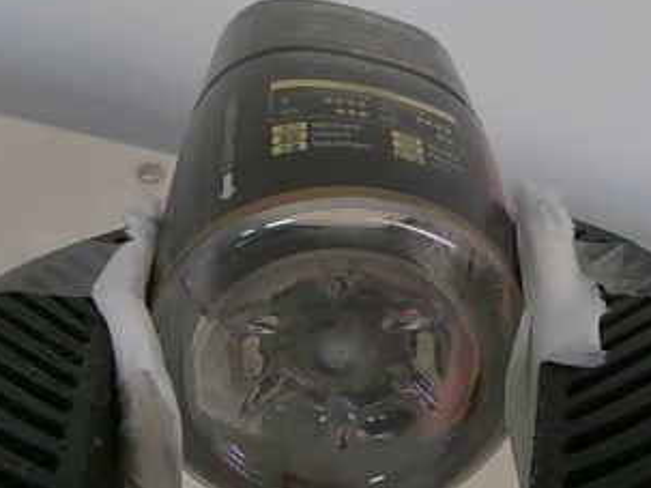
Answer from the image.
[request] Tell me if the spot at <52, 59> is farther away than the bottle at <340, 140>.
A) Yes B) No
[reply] A) Yes
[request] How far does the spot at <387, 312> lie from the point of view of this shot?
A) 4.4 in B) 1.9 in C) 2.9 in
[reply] A) 4.4 in
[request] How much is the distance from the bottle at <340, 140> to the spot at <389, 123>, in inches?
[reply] 0.3 in
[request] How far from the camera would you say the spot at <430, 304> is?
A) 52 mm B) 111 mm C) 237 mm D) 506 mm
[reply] B) 111 mm
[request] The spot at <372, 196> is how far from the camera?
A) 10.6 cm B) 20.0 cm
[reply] A) 10.6 cm
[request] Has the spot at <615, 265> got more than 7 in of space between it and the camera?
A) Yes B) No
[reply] B) No
